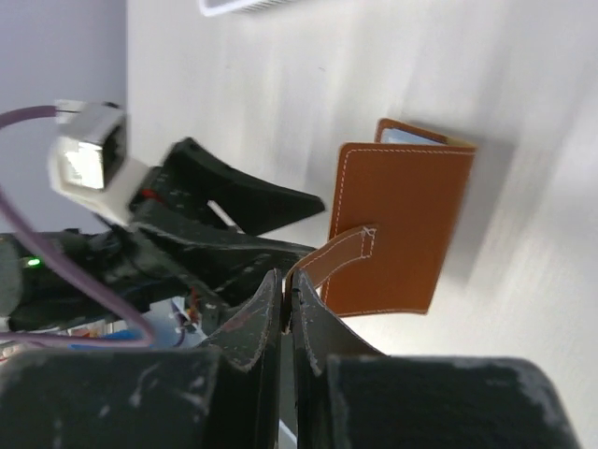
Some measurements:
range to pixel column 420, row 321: 27.7 centimetres
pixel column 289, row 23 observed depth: 32.6 centimetres
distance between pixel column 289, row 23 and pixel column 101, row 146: 20.7 centimetres
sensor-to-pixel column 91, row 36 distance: 60.3 centimetres
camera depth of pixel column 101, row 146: 21.2 centimetres
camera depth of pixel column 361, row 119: 28.6 centimetres
